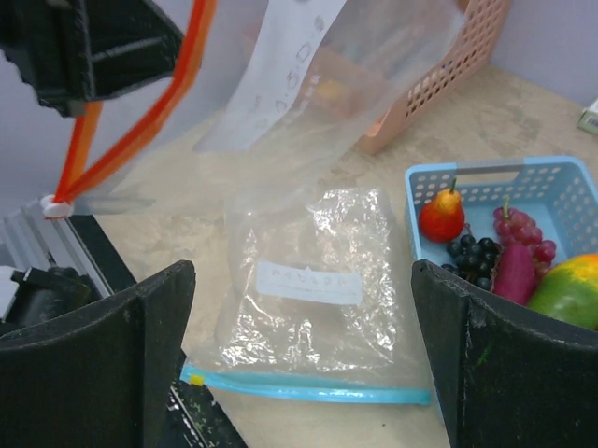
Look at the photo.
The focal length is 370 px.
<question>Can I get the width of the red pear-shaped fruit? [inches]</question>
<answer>About 2.5 inches.</answer>
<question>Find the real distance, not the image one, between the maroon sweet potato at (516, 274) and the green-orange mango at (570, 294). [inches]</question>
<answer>About 2.3 inches.</answer>
